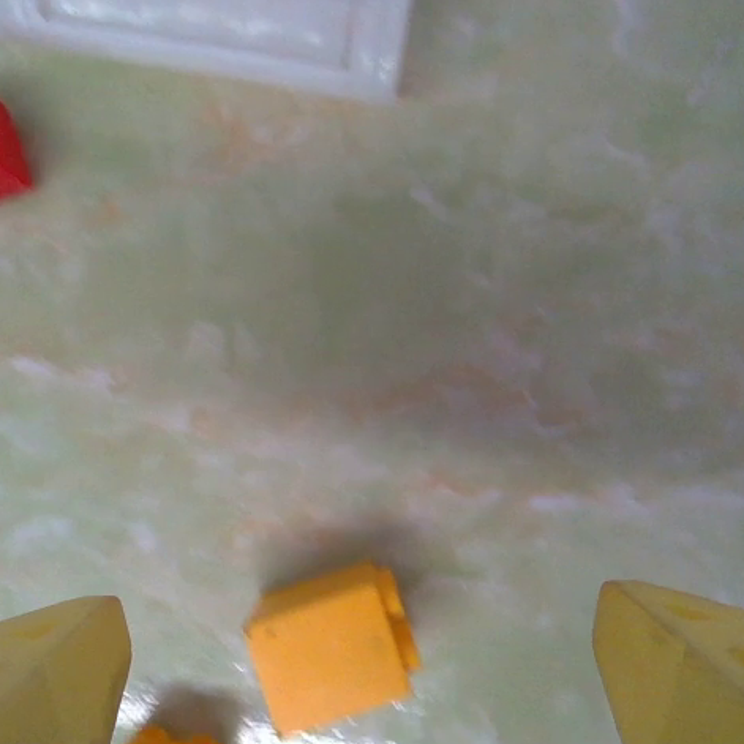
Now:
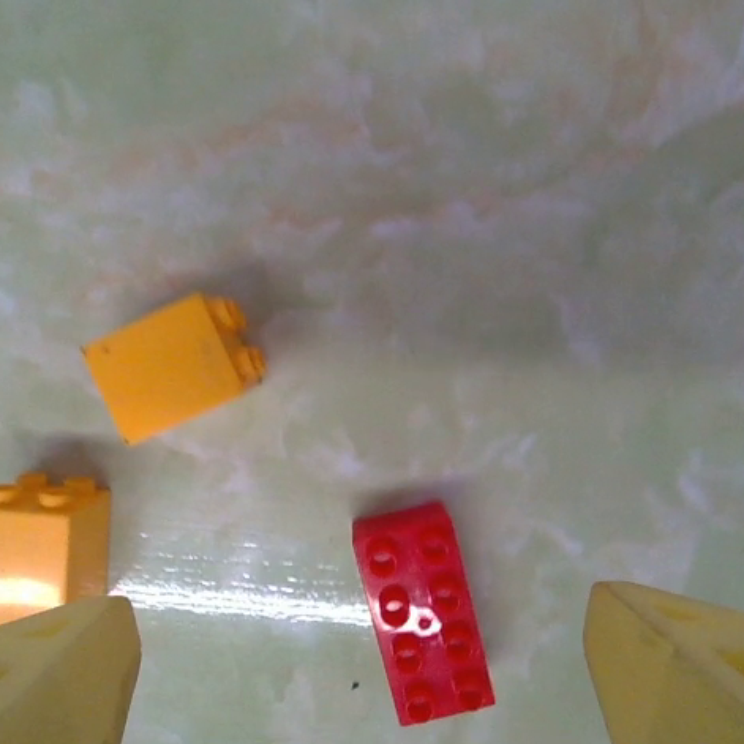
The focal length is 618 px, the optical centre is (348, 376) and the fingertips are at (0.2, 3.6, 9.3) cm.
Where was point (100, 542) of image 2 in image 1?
out of view
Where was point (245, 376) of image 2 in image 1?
[411, 673]
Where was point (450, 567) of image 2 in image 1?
out of view
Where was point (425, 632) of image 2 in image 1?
out of view
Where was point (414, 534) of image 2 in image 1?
out of view
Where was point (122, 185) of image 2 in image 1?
[282, 432]
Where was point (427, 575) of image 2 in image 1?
out of view
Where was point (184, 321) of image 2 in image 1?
[357, 612]
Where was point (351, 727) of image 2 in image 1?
out of view
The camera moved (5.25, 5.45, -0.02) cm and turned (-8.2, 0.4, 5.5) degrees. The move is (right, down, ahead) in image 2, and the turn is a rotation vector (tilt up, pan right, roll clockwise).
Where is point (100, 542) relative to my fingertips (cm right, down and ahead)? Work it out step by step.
Same point in image 1: out of view, so can't triangulate
Depth ≈ 20.3 cm
Right of the camera = (x - centre x) · depth / focal length = (100 - 348) · 20.3 / 618 = -8.1 cm
Down from the camera = (y - centre y) · depth / focal length = (542 - 376) · 20.3 / 618 = 5.5 cm
From the fingertips = (right, down, depth) - fingertips = (-8.1, 5.5, 20.3) - (0.2, 3.6, 9.3) = (-8.3, 1.9, 11.0) cm
Would the fingertips close on that exact spot? no
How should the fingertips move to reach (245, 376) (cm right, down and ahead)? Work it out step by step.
Same point in image 1: (411, 673)
Lens distortion: small
Without the rotation = (411, 673) rotated by (8.2, -0.4, -5.5) degrees = (426, 564)
Parallax in y = 564 - 376 = 188 px
Pixels from centre = 564 - 376 = 188 px
Depth = (focal length · move down - pixels from centre · move ahead) / parallax = (618 · 5.45 - 188 · (-0.02)) / 188 = (3368.1 - (-3.76)) / 188 = 3371.86 / 188 = 17.9 cm
Right of the camera = (x - centre x) · depth / focal length = (245 - 348) · 17.9 / 618 = -3.0 cm
Down from the camera = (y - centre y) · depth / focal length = (376 - 376) · 17.9 / 618 = 0.0 cm
From the fingertips = (right, down, depth) - fingertips = (-3.0, 0.0, 17.9) - (0.2, 3.6, 9.3) = (-3.2, -3.6, 8.6) cm
Would the fingertips close on that exact spot? no
